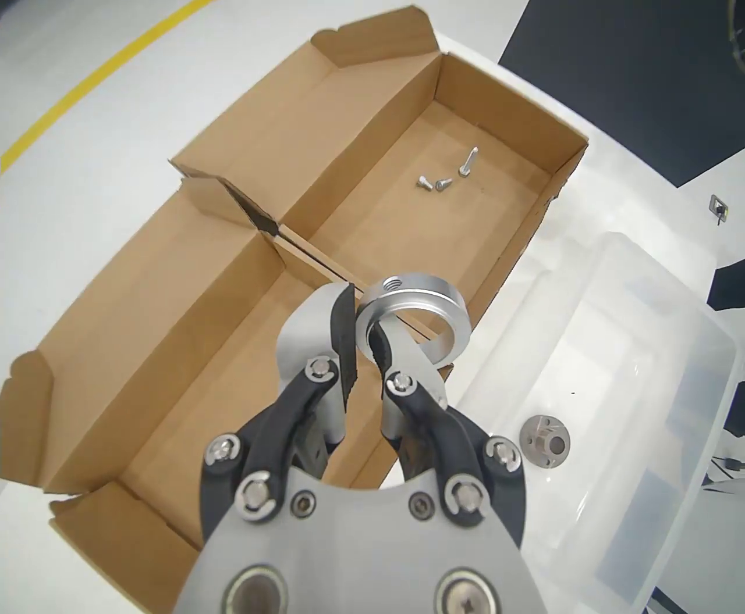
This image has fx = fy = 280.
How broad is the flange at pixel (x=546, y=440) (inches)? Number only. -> 1.9
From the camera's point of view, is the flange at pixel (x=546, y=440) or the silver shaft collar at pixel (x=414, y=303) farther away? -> flange
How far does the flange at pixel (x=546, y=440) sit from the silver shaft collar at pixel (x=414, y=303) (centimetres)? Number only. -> 27.1
